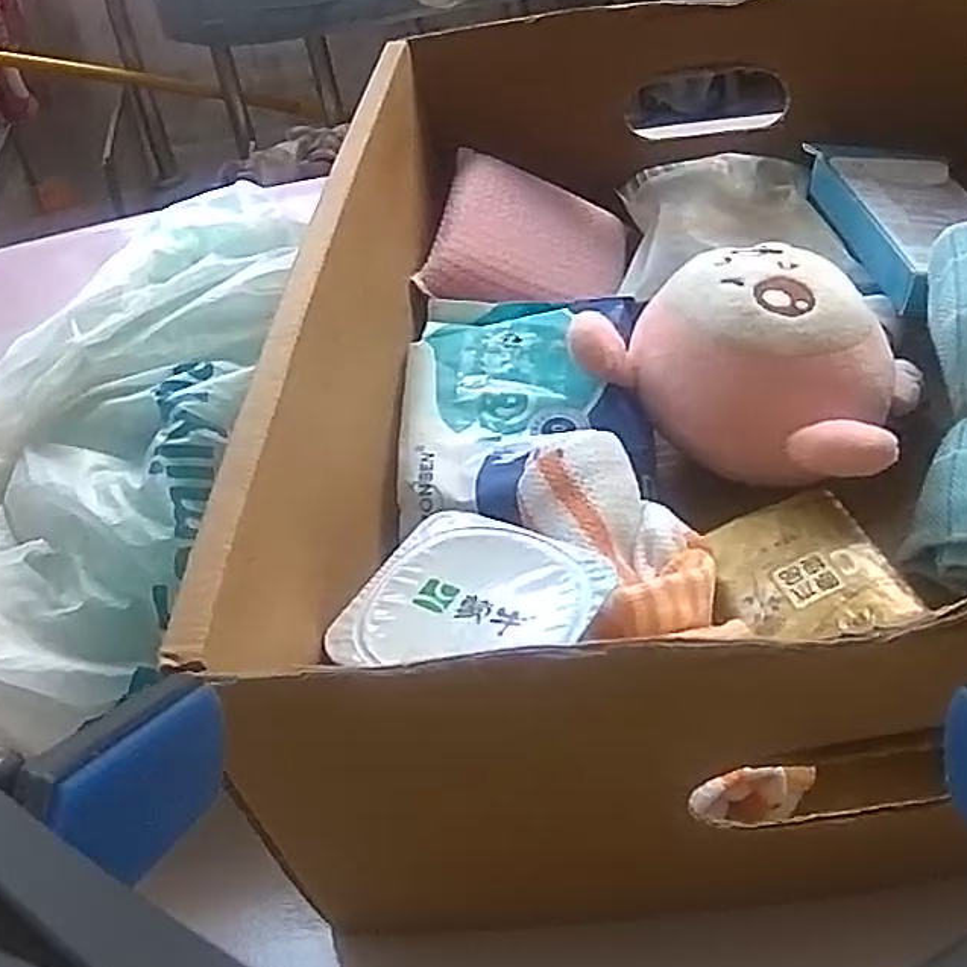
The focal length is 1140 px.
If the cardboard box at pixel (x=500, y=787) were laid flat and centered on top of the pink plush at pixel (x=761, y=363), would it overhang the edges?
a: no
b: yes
b
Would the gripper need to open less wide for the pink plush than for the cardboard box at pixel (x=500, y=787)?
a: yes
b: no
a
